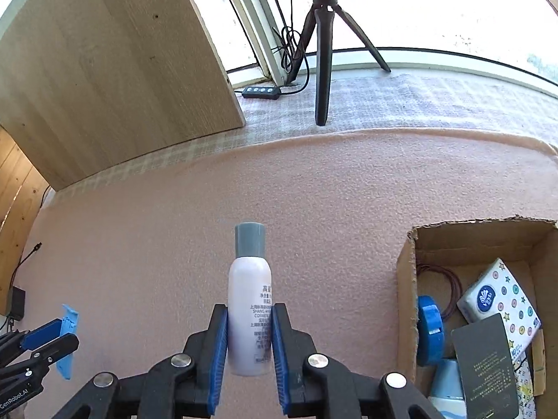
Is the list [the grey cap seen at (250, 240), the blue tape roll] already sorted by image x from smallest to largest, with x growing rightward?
yes
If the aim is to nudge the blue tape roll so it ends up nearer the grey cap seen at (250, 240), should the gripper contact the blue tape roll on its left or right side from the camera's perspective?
right
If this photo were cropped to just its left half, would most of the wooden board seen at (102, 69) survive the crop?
yes
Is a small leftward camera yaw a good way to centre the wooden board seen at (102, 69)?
yes
